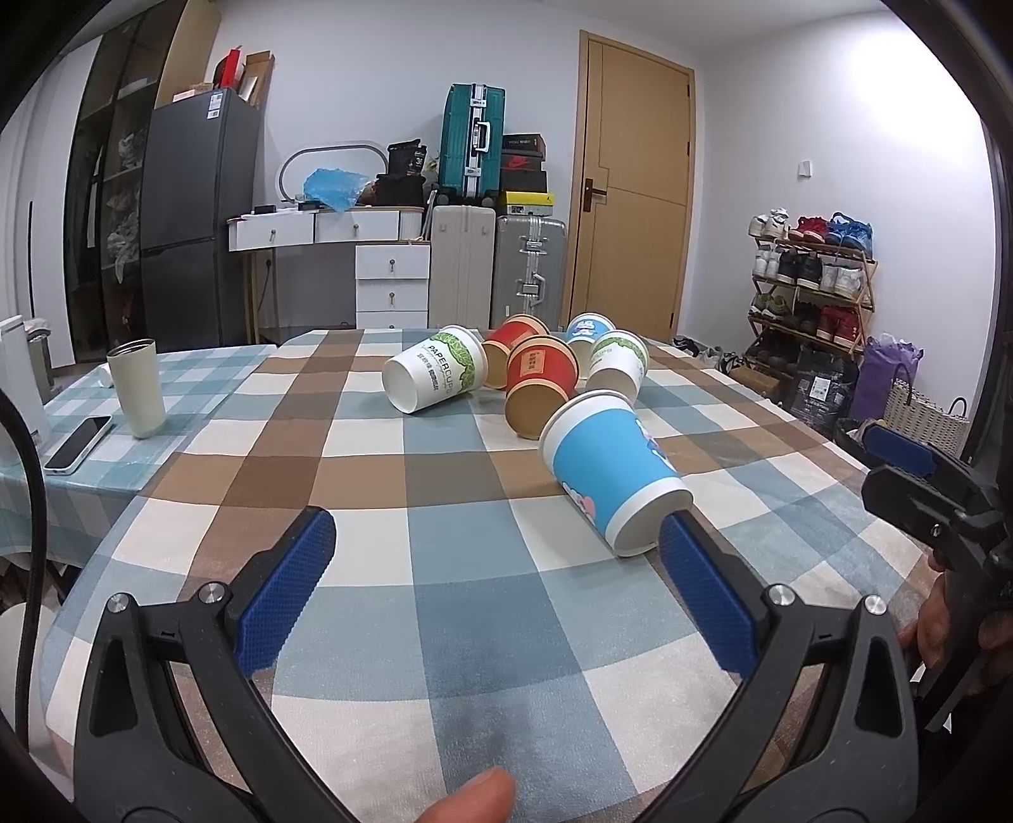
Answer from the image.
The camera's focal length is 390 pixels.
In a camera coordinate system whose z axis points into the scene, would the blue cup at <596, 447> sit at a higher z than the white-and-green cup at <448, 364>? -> No.
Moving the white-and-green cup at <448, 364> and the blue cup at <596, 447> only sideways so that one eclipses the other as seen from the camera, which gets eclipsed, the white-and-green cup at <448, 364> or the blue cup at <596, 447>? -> The white-and-green cup.
